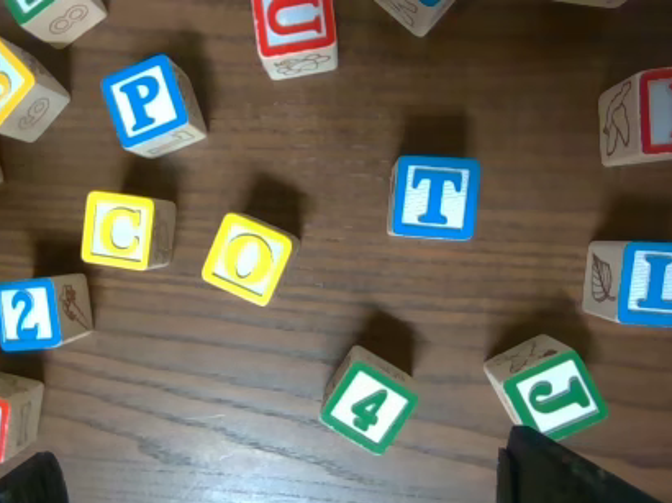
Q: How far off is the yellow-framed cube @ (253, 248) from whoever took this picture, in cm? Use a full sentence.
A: The yellow-framed cube @ (253, 248) is at a depth of 21.3 cm.
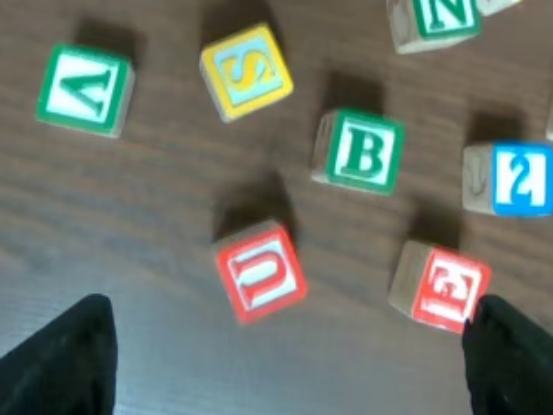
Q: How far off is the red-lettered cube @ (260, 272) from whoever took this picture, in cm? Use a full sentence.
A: The red-lettered cube @ (260, 272) is at a depth of 23.5 cm.
